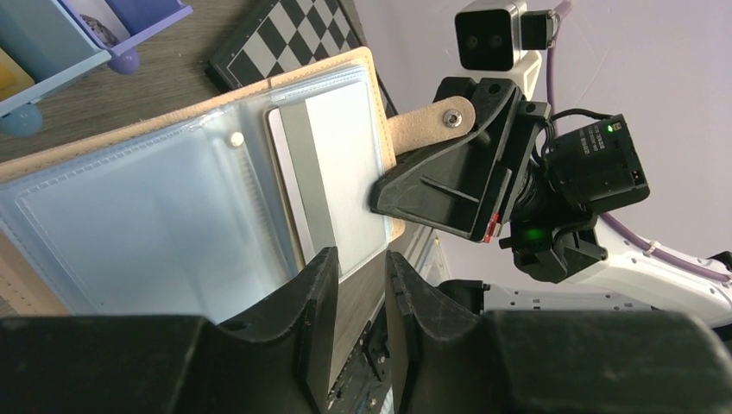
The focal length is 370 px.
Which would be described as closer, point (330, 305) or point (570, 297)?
point (330, 305)

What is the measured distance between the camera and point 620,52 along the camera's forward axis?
1.946 ft

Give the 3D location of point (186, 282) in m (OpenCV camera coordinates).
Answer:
(-0.066, 0.027, 0.136)

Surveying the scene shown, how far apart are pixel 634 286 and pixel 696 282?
0.06 metres

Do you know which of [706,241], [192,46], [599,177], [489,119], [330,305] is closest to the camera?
[330,305]

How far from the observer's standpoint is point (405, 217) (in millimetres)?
200

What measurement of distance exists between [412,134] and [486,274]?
72.3cm

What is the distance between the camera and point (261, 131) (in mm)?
144

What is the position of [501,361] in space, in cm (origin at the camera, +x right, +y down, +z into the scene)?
(1.1, 1.3, 3.1)

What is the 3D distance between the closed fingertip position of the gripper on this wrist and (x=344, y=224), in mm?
30

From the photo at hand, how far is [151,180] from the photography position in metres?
0.12

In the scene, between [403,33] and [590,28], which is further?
[403,33]

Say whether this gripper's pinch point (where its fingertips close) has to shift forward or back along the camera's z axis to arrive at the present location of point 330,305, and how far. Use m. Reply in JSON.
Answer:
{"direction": "back", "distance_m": 0.040}

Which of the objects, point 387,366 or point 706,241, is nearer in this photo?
point 387,366

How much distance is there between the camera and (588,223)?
0.979 ft

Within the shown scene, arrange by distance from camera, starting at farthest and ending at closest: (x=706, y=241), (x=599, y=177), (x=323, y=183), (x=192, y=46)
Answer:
(x=706, y=241) > (x=192, y=46) > (x=599, y=177) > (x=323, y=183)

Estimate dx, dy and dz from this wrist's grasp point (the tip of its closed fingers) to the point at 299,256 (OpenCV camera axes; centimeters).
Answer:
(-2.7, 0.3, 1.7)

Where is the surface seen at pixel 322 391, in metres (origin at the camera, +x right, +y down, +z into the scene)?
(-0.011, 0.045, 0.091)

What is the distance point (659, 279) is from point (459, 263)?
527 millimetres

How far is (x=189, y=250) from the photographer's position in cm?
13.4

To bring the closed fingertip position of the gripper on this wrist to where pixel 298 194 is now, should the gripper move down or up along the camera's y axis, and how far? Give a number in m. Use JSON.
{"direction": "up", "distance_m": 0.024}

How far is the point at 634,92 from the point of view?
2.004ft

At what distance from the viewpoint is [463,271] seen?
2.877ft

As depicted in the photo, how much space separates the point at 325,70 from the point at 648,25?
25.58 inches

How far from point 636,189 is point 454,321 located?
260mm

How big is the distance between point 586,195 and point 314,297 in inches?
10.18

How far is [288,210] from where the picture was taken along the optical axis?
0.16 m
